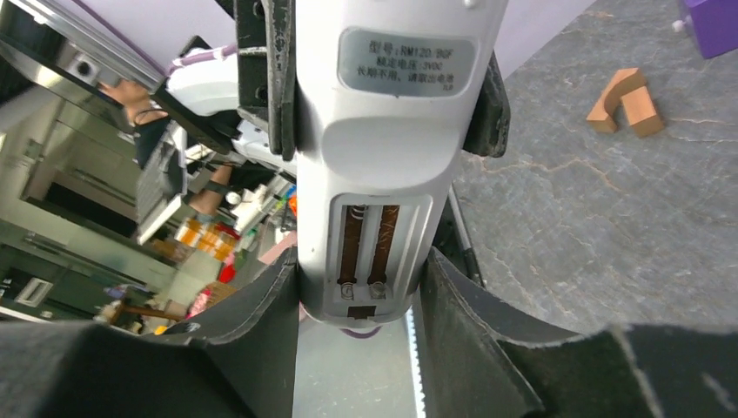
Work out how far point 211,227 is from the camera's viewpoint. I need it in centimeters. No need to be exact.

~413 cm

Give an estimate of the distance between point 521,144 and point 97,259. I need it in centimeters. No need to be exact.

~561 cm

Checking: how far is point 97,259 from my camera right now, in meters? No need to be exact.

~4.75 m

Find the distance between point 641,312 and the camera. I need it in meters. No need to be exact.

~0.33 m

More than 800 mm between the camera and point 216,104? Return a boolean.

false

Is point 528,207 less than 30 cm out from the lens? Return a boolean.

false

